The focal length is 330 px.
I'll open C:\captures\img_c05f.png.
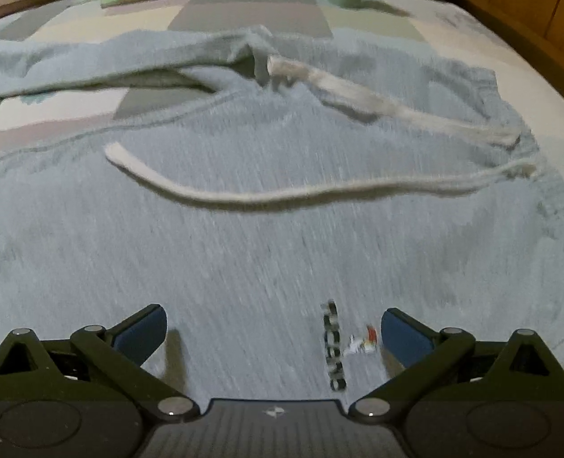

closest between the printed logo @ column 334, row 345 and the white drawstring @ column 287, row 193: printed logo
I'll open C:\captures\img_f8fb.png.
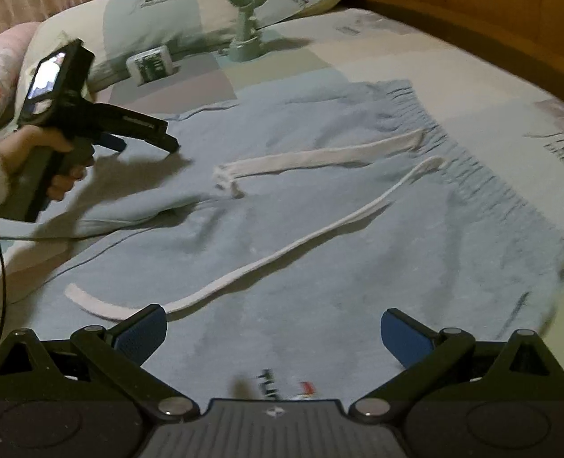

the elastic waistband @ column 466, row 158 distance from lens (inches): 10.2
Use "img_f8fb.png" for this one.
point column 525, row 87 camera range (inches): 16.2
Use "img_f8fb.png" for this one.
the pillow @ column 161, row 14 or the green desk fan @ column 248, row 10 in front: green desk fan
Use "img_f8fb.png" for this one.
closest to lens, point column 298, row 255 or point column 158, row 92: point column 298, row 255
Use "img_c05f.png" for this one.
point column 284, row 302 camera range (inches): 6.7
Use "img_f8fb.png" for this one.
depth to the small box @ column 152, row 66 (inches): 22.9
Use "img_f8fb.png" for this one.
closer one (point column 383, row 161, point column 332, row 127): point column 383, row 161
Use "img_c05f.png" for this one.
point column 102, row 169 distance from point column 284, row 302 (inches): 6.5
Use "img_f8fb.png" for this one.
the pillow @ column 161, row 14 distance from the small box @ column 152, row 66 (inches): 7.0
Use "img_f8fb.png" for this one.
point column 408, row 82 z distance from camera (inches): 15.1
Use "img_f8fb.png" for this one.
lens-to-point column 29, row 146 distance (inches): 9.8
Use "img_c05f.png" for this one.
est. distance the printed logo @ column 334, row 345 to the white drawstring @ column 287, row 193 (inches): 3.9
